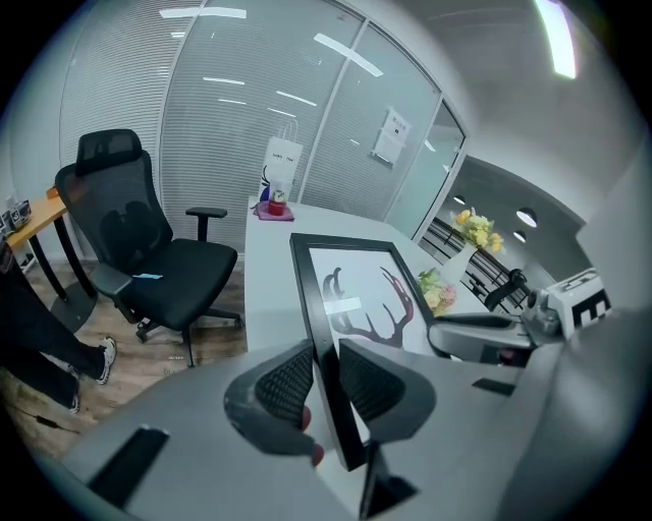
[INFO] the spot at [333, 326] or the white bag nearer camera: the spot at [333, 326]
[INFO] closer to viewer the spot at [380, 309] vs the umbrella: not in view
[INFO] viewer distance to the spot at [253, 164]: 932 millimeters
